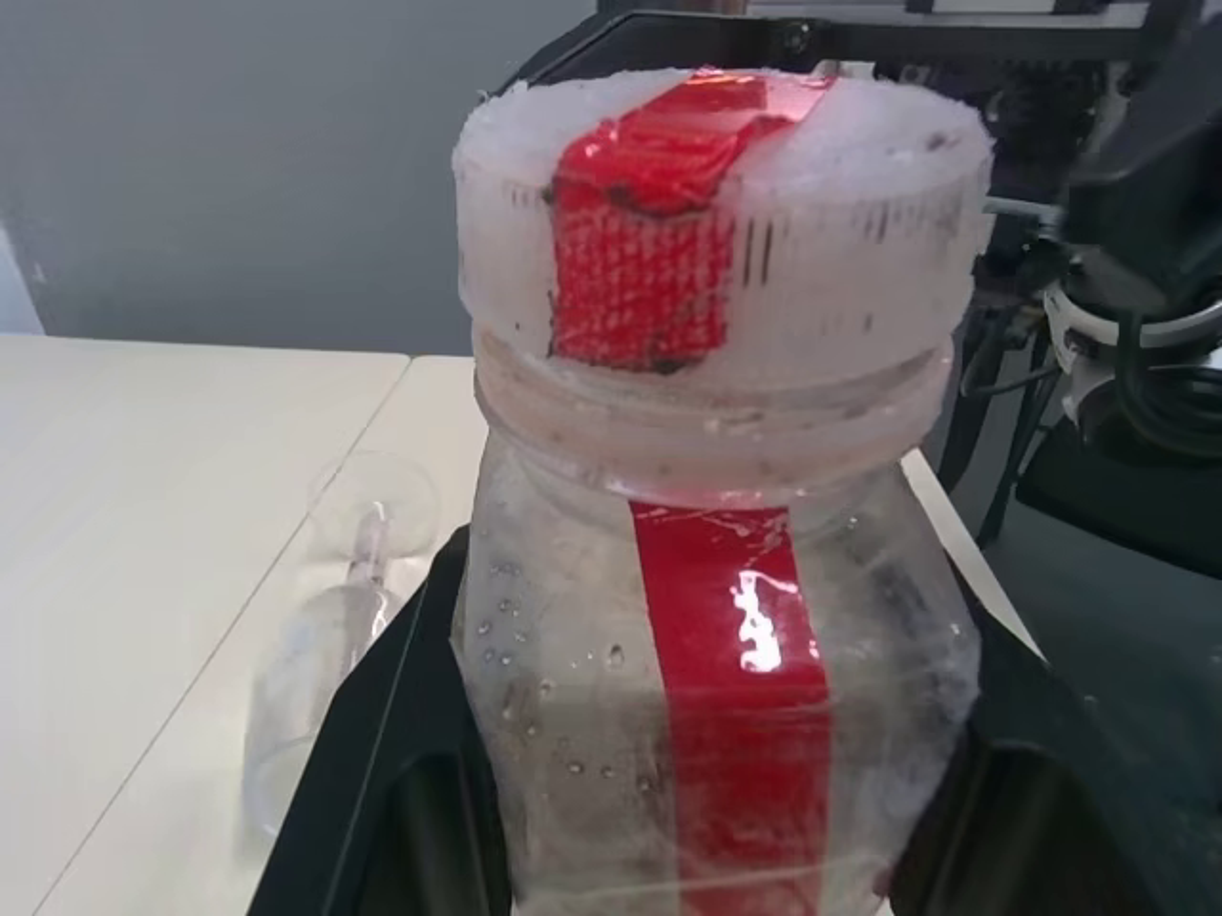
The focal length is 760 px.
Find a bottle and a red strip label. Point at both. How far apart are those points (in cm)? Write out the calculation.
Bottle: pixel (715, 638), depth ≈ 5.7 cm
Red strip label: pixel (739, 802), depth ≈ 6.0 cm
Gap across the image ≈ 1.4 cm
Depth gap = 6.0 - 5.7 = 0.3 cm
Distance = √(gap across the image² + depth gap²) = √(1.4² + 0.3²) = 1.4 cm
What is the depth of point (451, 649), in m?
0.066
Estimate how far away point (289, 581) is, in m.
0.373
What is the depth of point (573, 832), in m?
0.062
